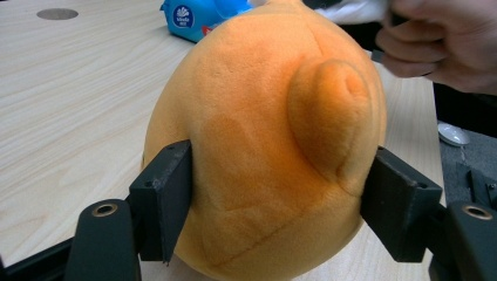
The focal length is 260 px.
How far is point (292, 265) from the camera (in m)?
0.082
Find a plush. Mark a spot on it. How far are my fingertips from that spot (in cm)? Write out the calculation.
Where the fingertips would meet: pixel (270, 157), depth: about 11.4 cm
Plush: pixel (271, 98), depth: about 7.7 cm
Forward = object depth - fingertip depth = 7.7 - 11.4 = -3.7 cm
Right of the fingertips: about -0.3 cm
Down from the fingertips: about -2.0 cm
Straight-line distance = sqrt(forward^2 + right^2 + down^2) = sqrt((-3.7)^2 + (-0.3)^2 + (-2.0)^2) = 4.2 cm
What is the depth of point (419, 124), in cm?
28.1
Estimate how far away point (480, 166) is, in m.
1.237
